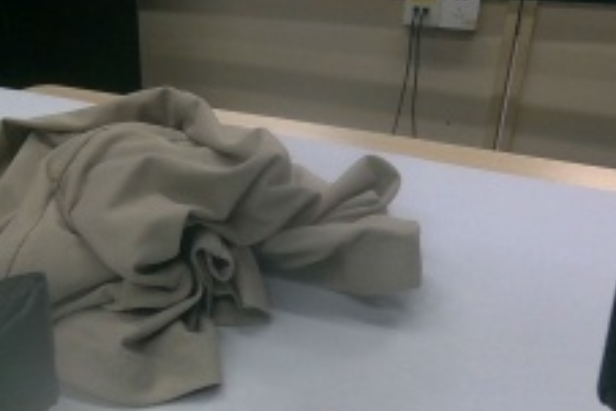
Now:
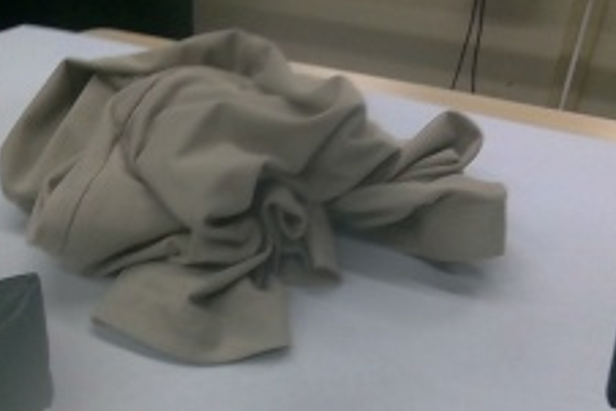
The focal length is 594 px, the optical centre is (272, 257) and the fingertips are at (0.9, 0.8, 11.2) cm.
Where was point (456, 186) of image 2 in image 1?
[374, 225]
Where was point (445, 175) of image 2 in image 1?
[366, 215]
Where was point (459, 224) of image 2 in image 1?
[378, 260]
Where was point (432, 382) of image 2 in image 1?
[355, 410]
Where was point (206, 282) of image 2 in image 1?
[139, 326]
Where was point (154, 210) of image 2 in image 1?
[87, 261]
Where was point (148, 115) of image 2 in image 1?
[82, 170]
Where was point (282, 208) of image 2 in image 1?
[209, 253]
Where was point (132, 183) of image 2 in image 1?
[66, 235]
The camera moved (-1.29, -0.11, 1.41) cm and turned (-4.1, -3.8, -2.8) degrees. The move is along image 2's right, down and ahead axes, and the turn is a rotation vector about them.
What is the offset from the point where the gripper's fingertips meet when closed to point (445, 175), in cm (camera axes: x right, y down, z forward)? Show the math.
In image 1: (366, 215)
Lens distortion: small
Without the rotation = (366, 215) rotated by (4.1, 3.8, 2.8) degrees = (411, 177)
Parallax in x = 411 - 445 = -34 px
Pixels from centre = 411 - 272 = 139 px
Depth = (focal length * move right - pixels from centre * move ahead) / parallax = (594 * (-1.29) - 139 * 1.41) / (-34) = (-766.26 - 195.99) / (-34) = -962.25 / (-34) = 28.3 cm
Right of the camera = (x - centre x) * depth / focal length = (445 - 272) * 28.3 / 594 = 8.2 cm
Down from the camera = (y - centre y) * depth / focal length = (175 - 257) * 28.3 / 594 = -3.9 cm
Offset = (right, down, depth) - fingertips = (8.2, -3.9, 28.3) - (0.9, 0.8, 11.2) = (7.3, -4.7, 17.1) cm
Is that point where the fingertips would close? no
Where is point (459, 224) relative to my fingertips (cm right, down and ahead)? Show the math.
In image 1: (378, 260)
Lens distortion: small
Without the rotation = (378, 260) rotated by (4.1, 3.8, 2.8) degrees = (420, 223)
Parallax in x = 420 - 459 = -39 px
Pixels from centre = 420 - 272 = 148 px
Depth = (focal length * move right - pixels from centre * move ahead) / parallax = (594 * (-1.29) - 148 * 1.41) / (-39) = (-766.26 - 208.68) / (-39) = -974.94 / (-39) = 25.0 cm
Right of the camera = (x - centre x) * depth / focal length = (459 - 272) * 25.0 / 594 = 7.9 cm
Down from the camera = (y - centre y) * depth / focal length = (224 - 257) * 25.0 / 594 = -1.4 cm
Offset = (right, down, depth) - fingertips = (7.9, -1.4, 25.0) - (0.9, 0.8, 11.2) = (7.0, -2.2, 13.8) cm
Is that point where the fingertips would close? no
